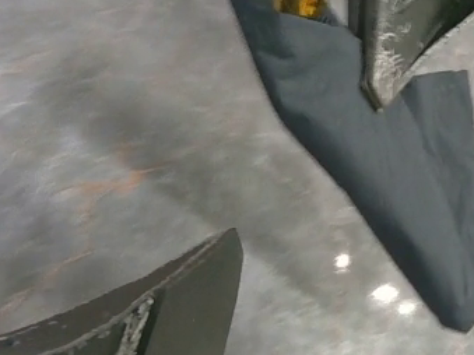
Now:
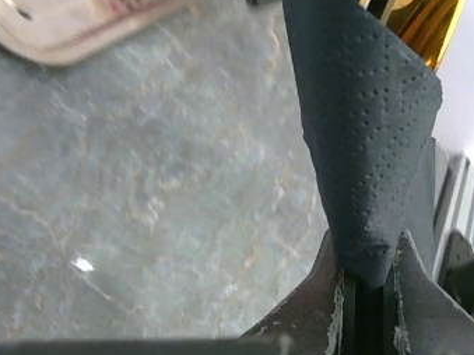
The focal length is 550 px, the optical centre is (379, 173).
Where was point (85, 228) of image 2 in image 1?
[254, 119]
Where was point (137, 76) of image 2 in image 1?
out of view
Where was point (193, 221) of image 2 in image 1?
hidden
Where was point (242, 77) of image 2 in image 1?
out of view
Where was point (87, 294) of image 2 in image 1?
[265, 178]
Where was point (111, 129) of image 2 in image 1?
hidden
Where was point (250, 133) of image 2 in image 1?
hidden
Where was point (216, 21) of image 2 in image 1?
out of view
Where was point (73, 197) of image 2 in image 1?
[236, 91]
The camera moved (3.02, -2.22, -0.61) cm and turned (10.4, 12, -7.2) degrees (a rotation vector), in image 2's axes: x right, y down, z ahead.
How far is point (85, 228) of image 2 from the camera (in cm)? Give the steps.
In image 1: (254, 119)
Lens distortion: small
Corrected for the turn = (254, 119) rotated by (-10.4, -12, 7.2) degrees = (128, 195)
Parallax in x = 128 - 85 = 43 px
Pixels from centre = 128 - 379 = -251 px
Depth = (focal length · move right - pixels from centre · move ahead) / parallax = (550 · 3.02 - (-251) · (-0.61)) / 43 = (1661 - 153.11) / 43 = 1507.89 / 43 = 35.1 cm
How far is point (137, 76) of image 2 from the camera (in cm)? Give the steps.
In image 1: out of view, so can't triangulate
Depth by eye ≈ 44.6 cm
